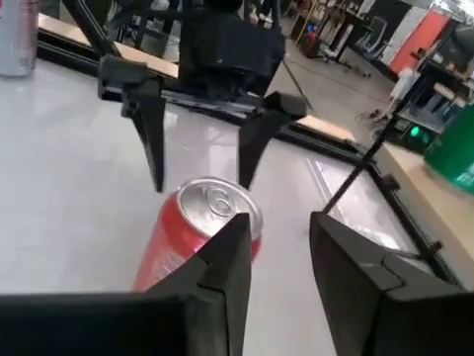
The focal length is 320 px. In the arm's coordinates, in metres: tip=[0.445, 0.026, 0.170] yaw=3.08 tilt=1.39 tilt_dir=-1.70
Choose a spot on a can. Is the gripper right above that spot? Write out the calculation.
Can: at (195, 237)
Spot straight below the gripper: below the image
Offset right in the image: about -0.022 m
Offset up in the image: about 0.042 m
Image right, in the arm's axes = (cos(yaw), sin(yaw)) = (cos(3.08), sin(3.08)) = (-0.998, 0.062)
Image up, in the arm's axes = (-sin(yaw), cos(yaw)) = (-0.062, -0.998)
Move = offset right * image right + offset up * image up = -0.022 * (-0.998, 0.062) + 0.042 * (-0.062, -0.998) = (0.019, -0.043) m
New position = tip + move = (0.445, 0.026) + (0.019, -0.043) = (0.464, -0.017) m
Distance to move = sqrt(0.019^2 + (-0.043)^2) = 0.047 m
Lined up (within 0.02 m)? 0.047 >= 0.02, so no
